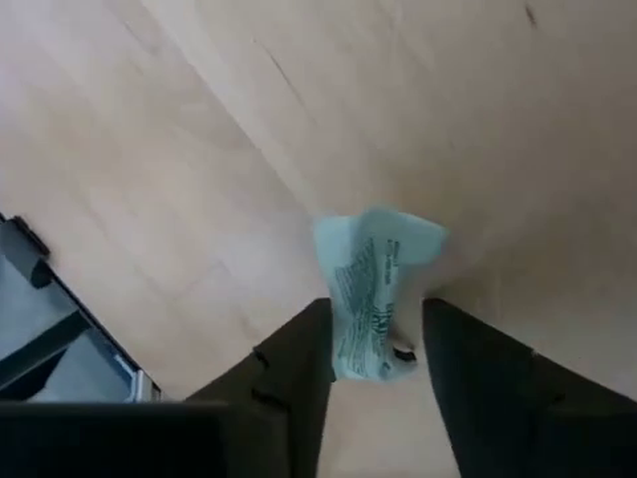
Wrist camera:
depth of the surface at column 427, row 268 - 106 mm
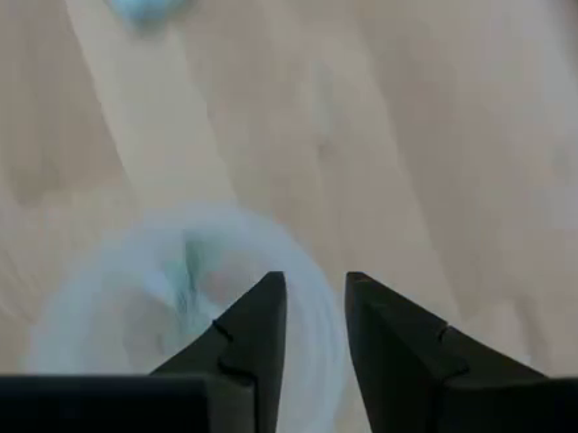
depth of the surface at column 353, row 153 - 230 mm
